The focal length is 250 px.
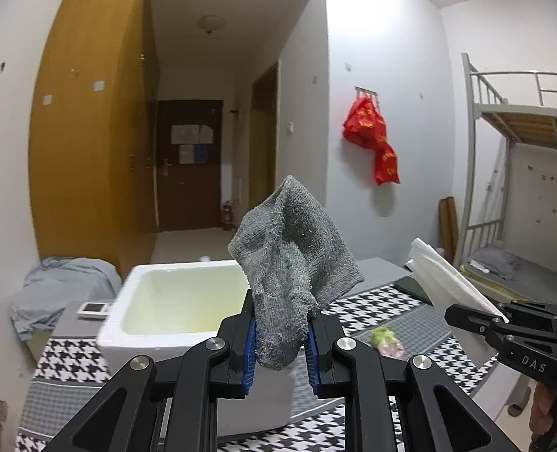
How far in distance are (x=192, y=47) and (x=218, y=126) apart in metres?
1.379

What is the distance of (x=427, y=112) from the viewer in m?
1.738

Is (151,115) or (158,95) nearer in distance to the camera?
(151,115)

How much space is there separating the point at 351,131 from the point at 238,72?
280.1 centimetres

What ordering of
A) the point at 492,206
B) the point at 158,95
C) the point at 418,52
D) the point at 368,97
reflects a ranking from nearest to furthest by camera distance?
the point at 368,97
the point at 418,52
the point at 492,206
the point at 158,95

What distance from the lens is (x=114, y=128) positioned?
3.696 feet

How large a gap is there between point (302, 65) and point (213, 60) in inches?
82.55

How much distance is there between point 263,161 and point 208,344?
9.550 ft

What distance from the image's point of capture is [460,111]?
1851 mm

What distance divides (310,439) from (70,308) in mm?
558

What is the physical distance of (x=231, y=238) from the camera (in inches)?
135.24

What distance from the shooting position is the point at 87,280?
37.39 inches

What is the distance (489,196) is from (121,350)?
2644 millimetres

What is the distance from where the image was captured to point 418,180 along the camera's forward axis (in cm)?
184.7

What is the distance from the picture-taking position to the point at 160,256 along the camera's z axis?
8.896 feet

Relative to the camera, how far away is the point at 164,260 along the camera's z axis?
2580mm

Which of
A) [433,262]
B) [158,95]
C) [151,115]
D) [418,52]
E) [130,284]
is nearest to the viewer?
[433,262]

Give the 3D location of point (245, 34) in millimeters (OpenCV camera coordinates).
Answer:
(-371, -2163, 2203)

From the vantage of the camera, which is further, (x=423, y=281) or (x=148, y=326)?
(x=148, y=326)

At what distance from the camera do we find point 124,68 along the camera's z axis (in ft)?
3.618

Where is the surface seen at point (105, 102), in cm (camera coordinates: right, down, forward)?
(-93.5, -67.1, 99.0)

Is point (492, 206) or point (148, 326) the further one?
point (492, 206)

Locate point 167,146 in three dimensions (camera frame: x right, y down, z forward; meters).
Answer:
(-1.676, -1.202, 3.388)
